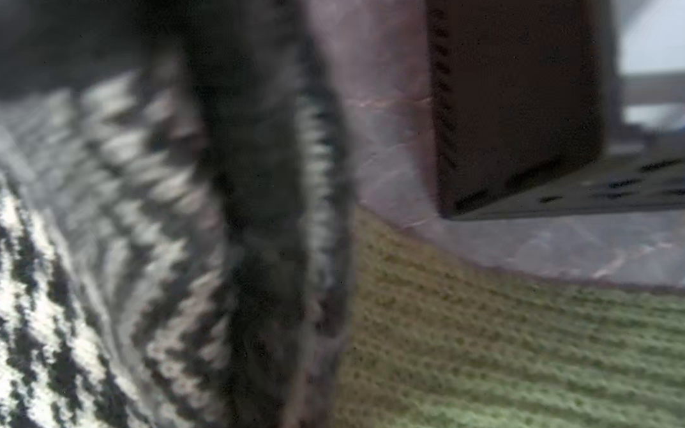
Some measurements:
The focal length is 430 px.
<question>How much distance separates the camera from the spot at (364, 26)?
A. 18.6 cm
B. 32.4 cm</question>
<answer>A</answer>
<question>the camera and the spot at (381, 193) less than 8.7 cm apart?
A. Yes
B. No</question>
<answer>B</answer>
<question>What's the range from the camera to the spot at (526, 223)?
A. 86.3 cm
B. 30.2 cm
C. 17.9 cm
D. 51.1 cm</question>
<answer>C</answer>
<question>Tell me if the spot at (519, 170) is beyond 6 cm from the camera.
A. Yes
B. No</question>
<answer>A</answer>
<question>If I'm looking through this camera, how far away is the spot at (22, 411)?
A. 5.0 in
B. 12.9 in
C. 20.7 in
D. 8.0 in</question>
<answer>A</answer>
